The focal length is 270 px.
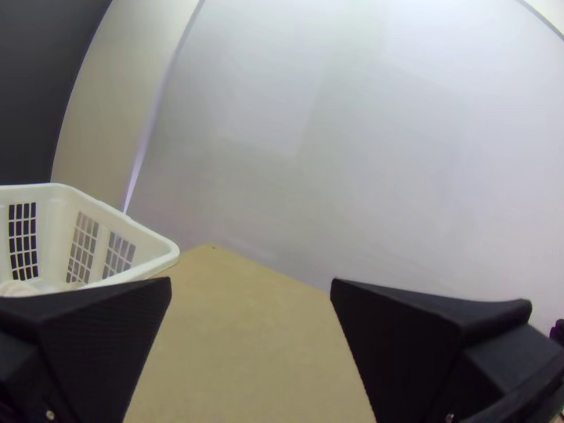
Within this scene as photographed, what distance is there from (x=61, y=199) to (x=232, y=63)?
0.570m

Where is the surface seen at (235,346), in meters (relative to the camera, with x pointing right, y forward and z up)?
(-0.045, 0.253, -0.141)

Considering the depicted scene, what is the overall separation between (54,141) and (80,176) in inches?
10.09

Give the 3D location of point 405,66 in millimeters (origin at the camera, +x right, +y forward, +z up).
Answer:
(334, 583, 374)

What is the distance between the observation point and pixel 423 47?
56.2 centimetres

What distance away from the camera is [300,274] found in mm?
693

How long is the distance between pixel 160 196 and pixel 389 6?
2.917 feet

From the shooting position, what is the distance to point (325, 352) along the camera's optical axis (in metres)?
0.301

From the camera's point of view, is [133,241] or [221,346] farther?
[133,241]

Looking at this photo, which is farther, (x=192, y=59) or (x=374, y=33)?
(x=192, y=59)

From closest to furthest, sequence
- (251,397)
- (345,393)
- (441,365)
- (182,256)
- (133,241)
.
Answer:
(441,365) → (251,397) → (345,393) → (182,256) → (133,241)

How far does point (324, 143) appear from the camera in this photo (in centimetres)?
64.9

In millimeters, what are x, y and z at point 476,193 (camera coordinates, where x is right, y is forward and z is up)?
(525, 586, 49)

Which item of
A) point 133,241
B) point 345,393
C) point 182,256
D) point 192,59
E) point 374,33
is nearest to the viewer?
point 345,393

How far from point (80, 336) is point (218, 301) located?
0.290 metres

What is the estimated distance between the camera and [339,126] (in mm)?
637

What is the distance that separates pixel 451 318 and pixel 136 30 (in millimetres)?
1089

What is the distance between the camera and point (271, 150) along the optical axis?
674mm

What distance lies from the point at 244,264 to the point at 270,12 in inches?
26.90

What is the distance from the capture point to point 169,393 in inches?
6.40

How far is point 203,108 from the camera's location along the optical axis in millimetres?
694

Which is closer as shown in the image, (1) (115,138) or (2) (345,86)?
(2) (345,86)

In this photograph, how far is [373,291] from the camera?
8.1cm
